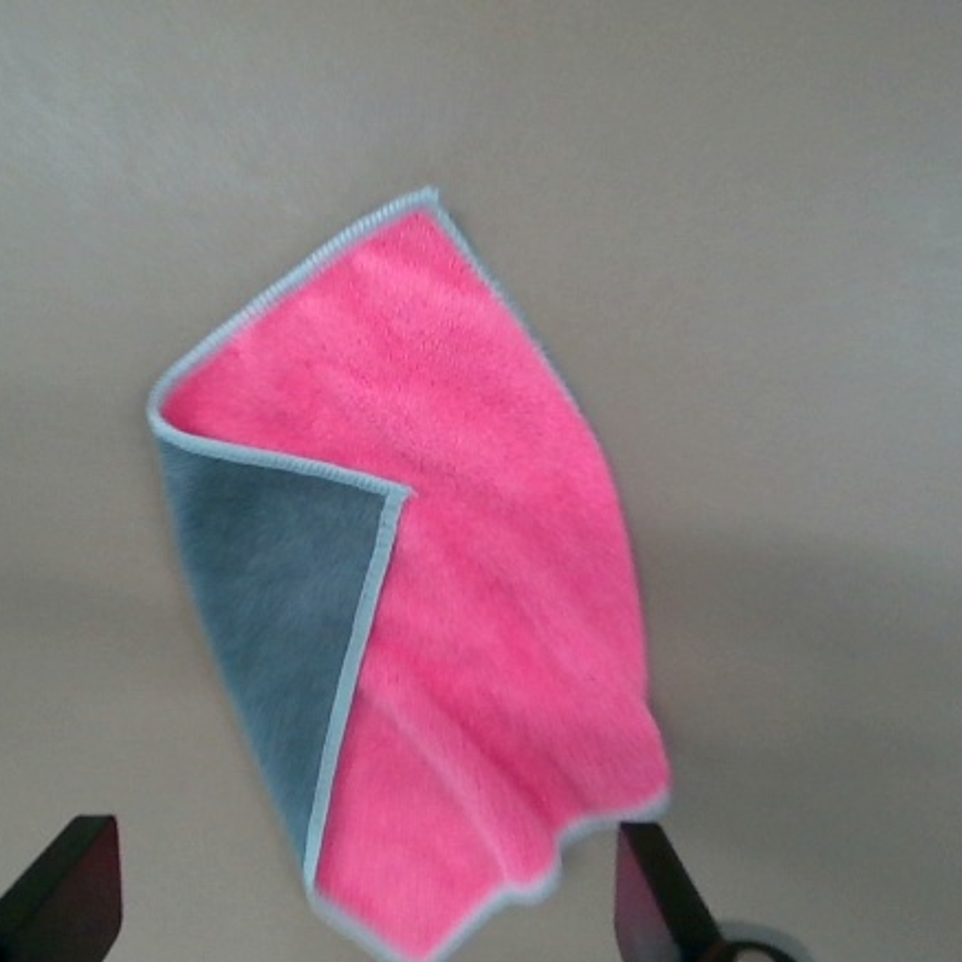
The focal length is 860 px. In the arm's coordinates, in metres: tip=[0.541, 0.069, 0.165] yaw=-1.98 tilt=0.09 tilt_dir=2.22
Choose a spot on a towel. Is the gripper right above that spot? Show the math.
Towel: pixel (399, 533)
Where the gripper would land: (418, 608)
Gap right in the picture ≈ -0.007 m
Gap up in the picture ≈ 0.029 m
Picture right, in the arm's axes = (cos(yaw), sin(yaw)) = (cos(-1.98), sin(-1.98)) = (-0.398, -0.917)
Picture up, in the arm's axes = (-sin(yaw), cos(yaw)) = (0.917, -0.398)
Move = gap right × picture right + gap up × picture up = -0.007 × (-0.398, -0.917) + 0.029 × (0.917, -0.398) = (0.029, -0.005) m
Goal = tip + move = (0.541, 0.069) + (0.029, -0.005) = (0.570, 0.064) m
Length of the move = √(0.029² + (-0.005)²) = 0.029 m
Lined up (within 0.02 m)? 0.029 ≥ 0.02, so no
